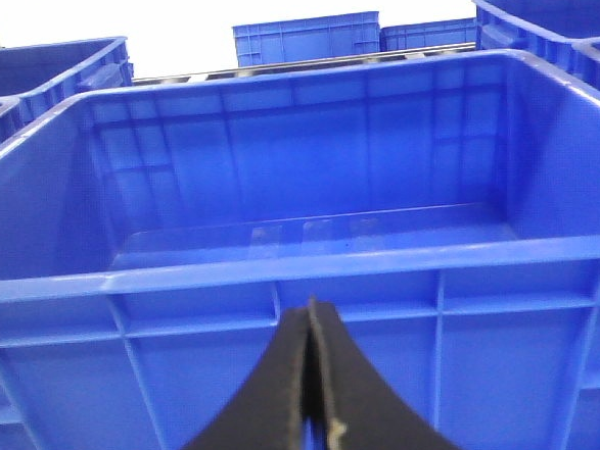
Find the distance between the spot at (88, 391) and the spot at (509, 20).
(A) 57.9 centimetres
(B) 32.6 centimetres
(C) 18.3 centimetres
(A) 57.9 centimetres

Camera-wise, the spot at (509, 20) or the spot at (528, 300), which is closer?
(A) the spot at (509, 20)
(B) the spot at (528, 300)
(B) the spot at (528, 300)

distance the spot at (528, 300) and the spot at (336, 384)
(A) 15.2 centimetres
(B) 46.5 centimetres
(C) 26.6 centimetres
(A) 15.2 centimetres

Estimate the extra distance from the camera to the spot at (88, 391) compared with the spot at (336, 384).
(A) 15.9 centimetres
(B) 7.5 centimetres
(A) 15.9 centimetres

Which of the spot at (310, 420) and the spot at (229, 187) is the camera farther from?
(A) the spot at (229, 187)
(B) the spot at (310, 420)
(A) the spot at (229, 187)

Find the real distance, not the image one, between the spot at (229, 187) and the spot at (541, 85).
(A) 46.0 centimetres
(B) 30.1 centimetres
(C) 19.7 centimetres
(B) 30.1 centimetres

Looking at this photo, what's the depth of the spot at (541, 85)?
(A) 39.3 centimetres
(B) 11.0 centimetres
(C) 20.8 centimetres
(A) 39.3 centimetres

